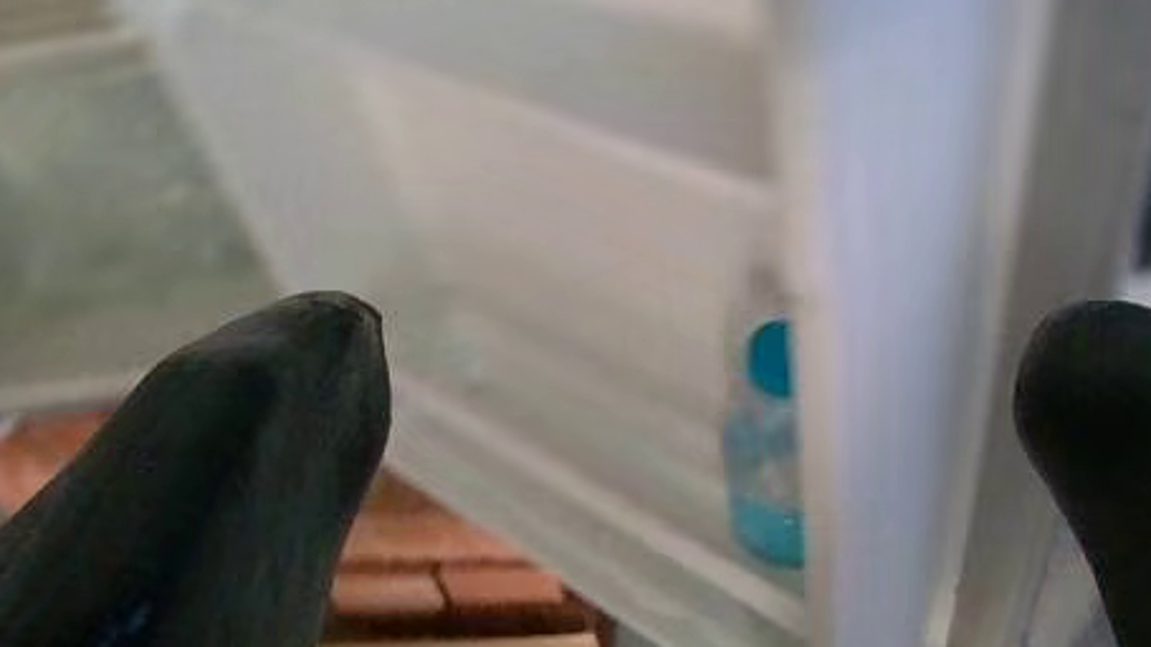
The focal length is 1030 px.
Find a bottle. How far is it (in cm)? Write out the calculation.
Position in the image: (757, 428)
Edge pixels: (748, 287), (768, 562)
Size in pixels = √((768 − 748)² + (562 − 287)²) = 276 px
Actual size ≈ 12.3 cm
Distance = focal length × actual size / size in pixels = 1030 × 12.3 / 276 = 45.9 cm
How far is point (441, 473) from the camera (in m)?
0.62
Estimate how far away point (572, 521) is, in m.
0.54
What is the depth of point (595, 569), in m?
0.55
